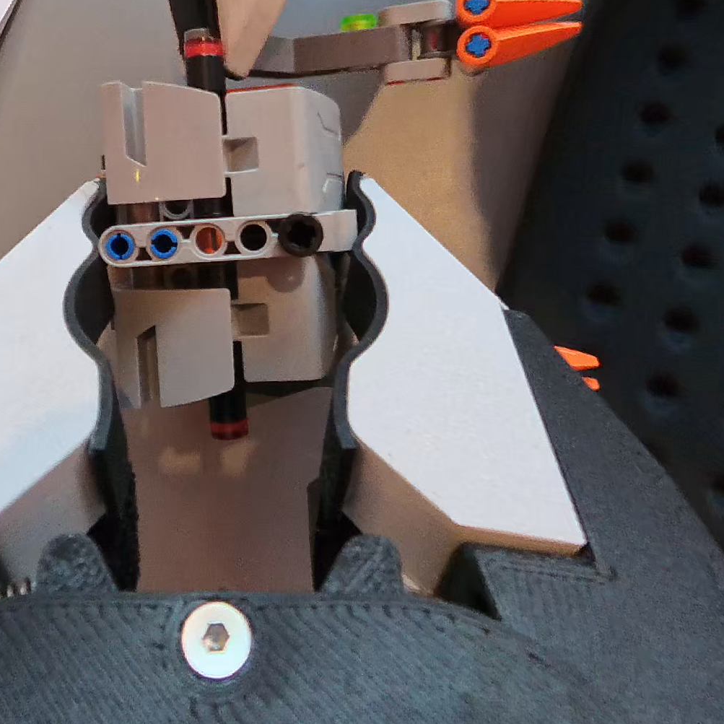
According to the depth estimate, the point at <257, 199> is 0.10 metres from the camera.
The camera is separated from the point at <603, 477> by 0.08 metres.
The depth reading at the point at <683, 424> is 0.21 metres.
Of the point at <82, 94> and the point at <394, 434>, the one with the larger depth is the point at <82, 94>.
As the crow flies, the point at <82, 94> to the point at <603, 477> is 0.23 metres.
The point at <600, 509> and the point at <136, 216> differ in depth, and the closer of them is the point at <600, 509>.
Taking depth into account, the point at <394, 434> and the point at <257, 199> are 0.05 metres apart.
